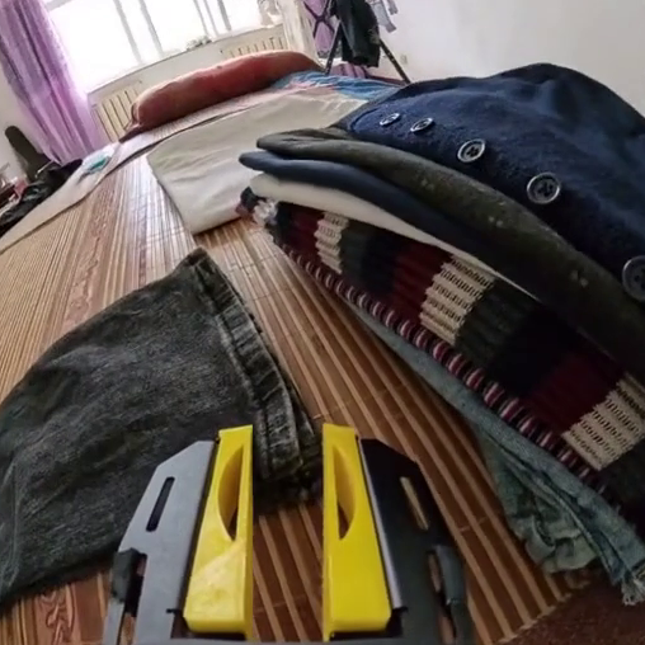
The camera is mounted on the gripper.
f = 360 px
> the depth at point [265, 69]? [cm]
115 centimeters
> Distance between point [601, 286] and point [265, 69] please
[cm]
142 centimeters
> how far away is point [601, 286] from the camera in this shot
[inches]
5 inches
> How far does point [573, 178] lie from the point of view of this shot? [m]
0.15 meters
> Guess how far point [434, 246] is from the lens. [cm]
21 centimeters
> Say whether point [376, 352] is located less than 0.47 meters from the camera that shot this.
yes
